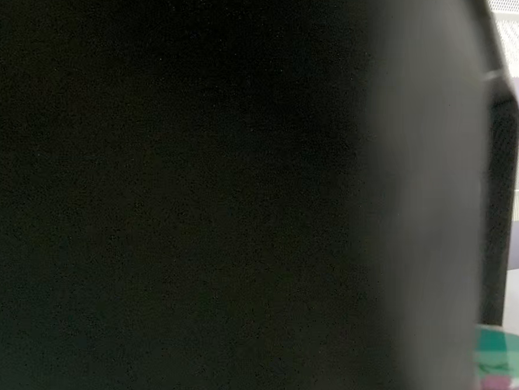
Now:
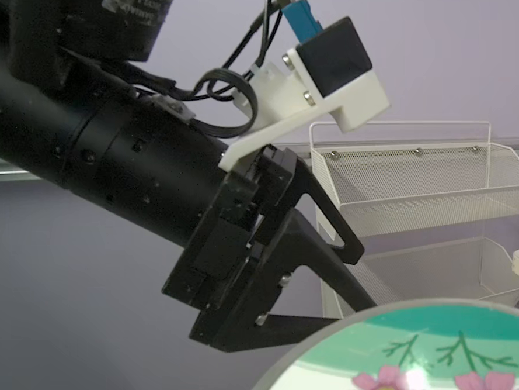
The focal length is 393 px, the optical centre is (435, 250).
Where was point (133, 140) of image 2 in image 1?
moved
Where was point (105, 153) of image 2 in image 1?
moved
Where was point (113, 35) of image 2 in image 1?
moved
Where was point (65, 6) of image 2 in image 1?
moved
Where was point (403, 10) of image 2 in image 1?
out of view
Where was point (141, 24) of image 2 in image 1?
moved
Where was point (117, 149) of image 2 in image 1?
moved
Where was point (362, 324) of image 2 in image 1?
moved
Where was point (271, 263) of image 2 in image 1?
moved
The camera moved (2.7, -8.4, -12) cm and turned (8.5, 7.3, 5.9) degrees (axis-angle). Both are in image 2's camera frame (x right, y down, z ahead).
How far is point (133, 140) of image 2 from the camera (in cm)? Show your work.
Match in image 1: it moved, so can't triangulate
Depth ≈ 17.7 cm
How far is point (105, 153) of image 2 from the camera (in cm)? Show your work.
Match in image 1: it moved, so can't triangulate
Depth ≈ 17.2 cm
